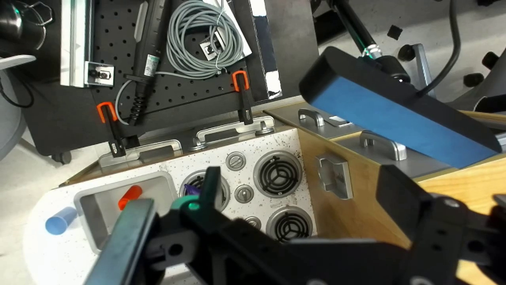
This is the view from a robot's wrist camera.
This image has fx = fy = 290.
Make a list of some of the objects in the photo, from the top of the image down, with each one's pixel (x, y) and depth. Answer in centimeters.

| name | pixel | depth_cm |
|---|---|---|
| coiled gray cable | [191, 14] | 52.7 |
| black cylindrical tool | [153, 16] | 50.2 |
| metal pot | [20, 23] | 48.7 |
| orange and black clamp | [241, 83] | 57.1 |
| orange and black clamp | [107, 113] | 55.2 |
| coil stove burner | [277, 174] | 76.7 |
| coil stove burner | [196, 179] | 74.6 |
| purple object | [189, 189] | 72.1 |
| metal sink basin | [98, 211] | 79.4 |
| coil stove burner | [287, 223] | 79.4 |
| blue plastic cup | [57, 224] | 66.8 |

